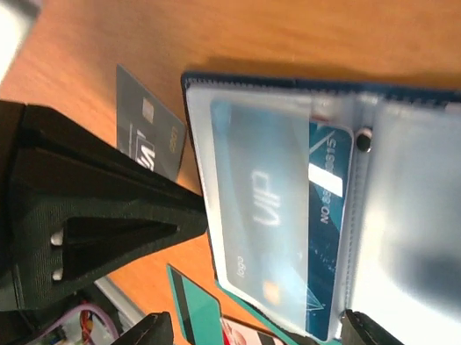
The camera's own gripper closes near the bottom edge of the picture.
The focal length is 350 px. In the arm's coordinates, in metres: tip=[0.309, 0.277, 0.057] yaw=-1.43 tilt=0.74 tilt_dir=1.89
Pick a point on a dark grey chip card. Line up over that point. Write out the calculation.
Dark grey chip card: pixel (150, 133)
Going straight down, the gripper lands at: (324, 268)
Gap right in the picture ≈ -0.113 m
Gap up in the picture ≈ 0.017 m
Picture right, in the arm's axes = (cos(yaw), sin(yaw)) = (cos(-1.43), sin(-1.43)) = (0.140, -0.990)
Picture up, in the arm's axes = (-sin(yaw), cos(yaw)) = (0.990, 0.140)
Move = gap right · picture right + gap up · picture up = -0.113 · (0.140, -0.990) + 0.017 · (0.990, 0.140) = (0.001, 0.114) m
Target = tip + move = (0.309, 0.277) + (0.001, 0.114) = (0.310, 0.391) m
Length of the move = √(0.001² + 0.114²) = 0.114 m
Lined up already (within 0.02 m)? 0.114 ≥ 0.02, so no
